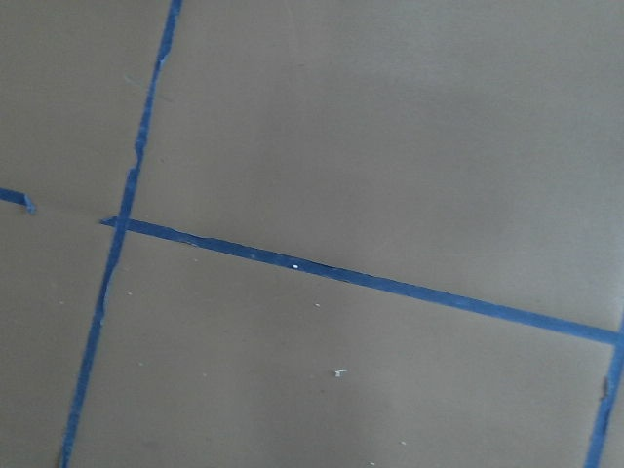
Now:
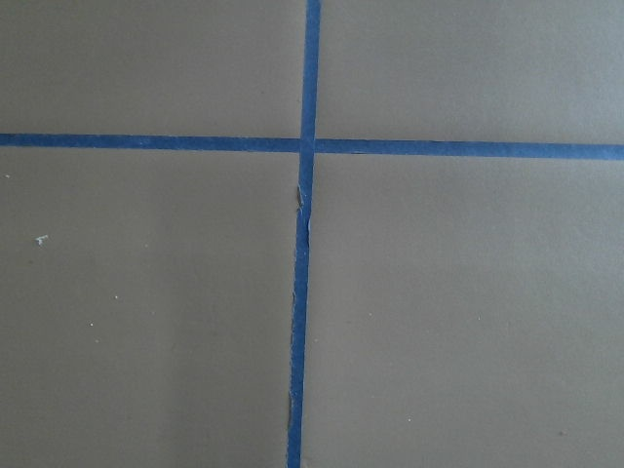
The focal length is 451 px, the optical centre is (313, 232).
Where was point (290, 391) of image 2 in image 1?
out of view
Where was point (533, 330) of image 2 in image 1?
out of view
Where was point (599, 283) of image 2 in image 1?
out of view
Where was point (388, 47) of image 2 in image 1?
out of view
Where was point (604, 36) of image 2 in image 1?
out of view
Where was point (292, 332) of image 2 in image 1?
out of view
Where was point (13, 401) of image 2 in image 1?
out of view
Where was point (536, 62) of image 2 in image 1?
out of view
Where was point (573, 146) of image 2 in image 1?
out of view
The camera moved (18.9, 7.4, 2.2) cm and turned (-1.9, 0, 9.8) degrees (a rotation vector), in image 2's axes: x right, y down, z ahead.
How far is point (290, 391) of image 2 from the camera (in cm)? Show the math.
Match in image 1: out of view, so can't triangulate
Depth: about 32.7 cm
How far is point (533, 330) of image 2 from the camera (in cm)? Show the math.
Match in image 1: out of view, so can't triangulate
Depth: about 31.1 cm
